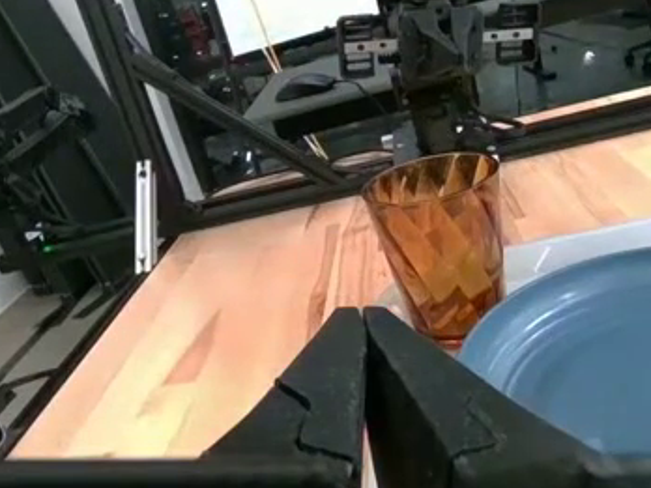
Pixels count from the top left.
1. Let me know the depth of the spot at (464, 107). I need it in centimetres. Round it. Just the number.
73
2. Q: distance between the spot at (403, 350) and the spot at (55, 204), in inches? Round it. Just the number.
115
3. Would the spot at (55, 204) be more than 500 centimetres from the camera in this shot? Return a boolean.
False
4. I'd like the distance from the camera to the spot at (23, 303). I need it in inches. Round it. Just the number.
119
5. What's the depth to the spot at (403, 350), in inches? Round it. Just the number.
3
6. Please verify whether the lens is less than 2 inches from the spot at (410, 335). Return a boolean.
False
